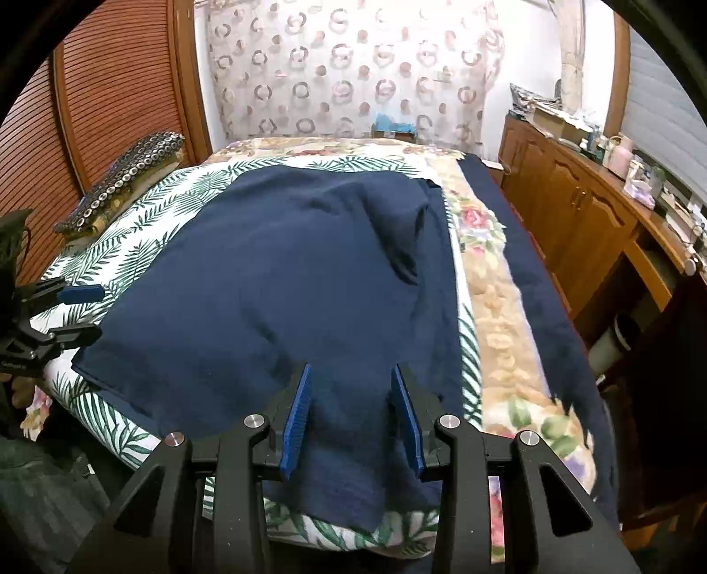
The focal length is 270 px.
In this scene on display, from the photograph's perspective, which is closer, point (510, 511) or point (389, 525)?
point (510, 511)

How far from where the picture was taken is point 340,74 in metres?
1.475

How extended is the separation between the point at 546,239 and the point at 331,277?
5.001 feet

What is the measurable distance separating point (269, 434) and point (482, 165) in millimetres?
1484

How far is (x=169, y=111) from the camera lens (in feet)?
2.862

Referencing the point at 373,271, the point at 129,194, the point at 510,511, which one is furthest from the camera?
the point at 129,194

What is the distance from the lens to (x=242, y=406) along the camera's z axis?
143 mm

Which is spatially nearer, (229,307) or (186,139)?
(229,307)

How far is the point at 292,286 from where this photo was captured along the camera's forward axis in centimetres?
19.5

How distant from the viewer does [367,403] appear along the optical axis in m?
0.139

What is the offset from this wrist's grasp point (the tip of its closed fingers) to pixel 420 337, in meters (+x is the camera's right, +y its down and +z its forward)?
(0.044, -0.015, 0.041)

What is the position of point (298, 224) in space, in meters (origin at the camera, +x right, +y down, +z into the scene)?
(-0.047, -0.072, 0.241)

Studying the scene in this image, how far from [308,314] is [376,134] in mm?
1904

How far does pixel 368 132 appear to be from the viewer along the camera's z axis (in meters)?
1.799

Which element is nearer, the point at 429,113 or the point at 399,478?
the point at 399,478

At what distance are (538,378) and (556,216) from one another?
3.765 ft

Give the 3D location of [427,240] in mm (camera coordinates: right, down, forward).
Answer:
(67, -55, 228)

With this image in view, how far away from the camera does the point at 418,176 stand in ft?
1.258

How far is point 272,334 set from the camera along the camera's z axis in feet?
0.552

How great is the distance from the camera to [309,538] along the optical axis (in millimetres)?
105

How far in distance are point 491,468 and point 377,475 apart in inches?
2.94

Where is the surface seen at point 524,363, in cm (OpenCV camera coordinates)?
(34.0, 11.6, 44.8)

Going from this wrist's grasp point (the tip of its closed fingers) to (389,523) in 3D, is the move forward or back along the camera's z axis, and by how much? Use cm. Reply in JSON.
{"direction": "back", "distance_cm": 2.2}

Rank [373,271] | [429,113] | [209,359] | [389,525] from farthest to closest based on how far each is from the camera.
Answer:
[429,113] > [373,271] > [209,359] > [389,525]

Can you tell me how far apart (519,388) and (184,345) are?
500 mm

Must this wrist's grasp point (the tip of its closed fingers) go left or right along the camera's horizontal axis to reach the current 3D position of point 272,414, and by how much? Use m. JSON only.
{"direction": "left", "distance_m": 0.026}

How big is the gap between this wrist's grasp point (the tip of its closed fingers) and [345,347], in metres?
0.036
